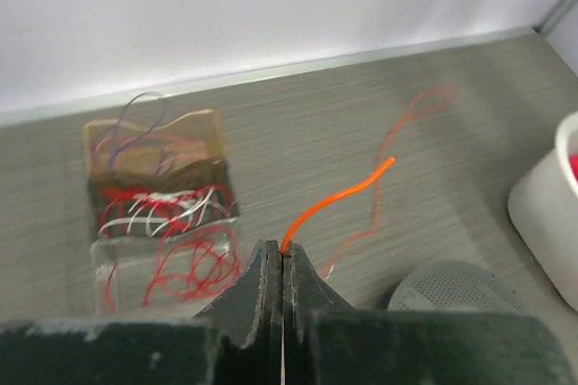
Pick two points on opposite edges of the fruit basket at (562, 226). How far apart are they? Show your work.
Real span ~ 24.8 cm
Edge pixels: (565, 118), (565, 300)
Span in the image = 300 - 118 = 182 px
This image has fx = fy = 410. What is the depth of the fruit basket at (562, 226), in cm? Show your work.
Depth = focal length * real span / span in the image = 410 * 24.8 / 182 = 55.9 cm
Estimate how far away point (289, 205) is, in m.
0.568
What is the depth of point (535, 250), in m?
0.586
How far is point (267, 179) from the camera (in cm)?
58.1
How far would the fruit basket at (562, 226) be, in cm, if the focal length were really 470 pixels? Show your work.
Depth = focal length * real span / span in the image = 470 * 24.8 / 182 = 64.0 cm
